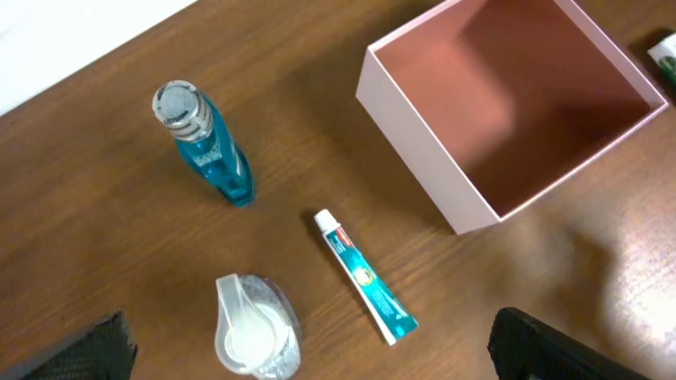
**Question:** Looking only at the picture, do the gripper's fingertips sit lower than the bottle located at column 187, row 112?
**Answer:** Yes.

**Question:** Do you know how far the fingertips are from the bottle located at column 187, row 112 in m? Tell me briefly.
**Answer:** Approximately 0.185 m.

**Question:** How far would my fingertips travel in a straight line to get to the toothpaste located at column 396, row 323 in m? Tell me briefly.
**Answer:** Around 0.300 m to the toothpaste located at column 396, row 323.

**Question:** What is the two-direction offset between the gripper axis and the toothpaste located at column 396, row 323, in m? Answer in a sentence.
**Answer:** Shift 0.080 m right and 0.202 m down.

